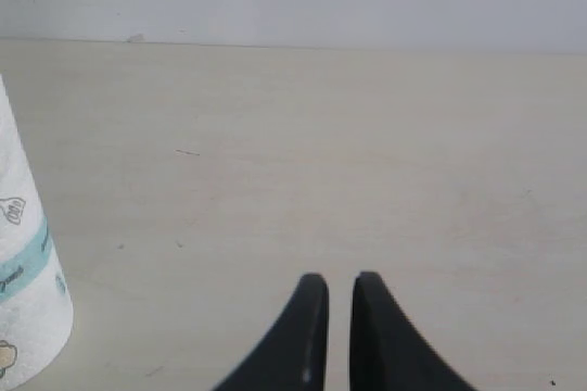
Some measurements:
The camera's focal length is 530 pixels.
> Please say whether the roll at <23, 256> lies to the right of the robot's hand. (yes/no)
no
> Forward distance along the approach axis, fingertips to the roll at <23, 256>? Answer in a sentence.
That'd be 13.0 cm.
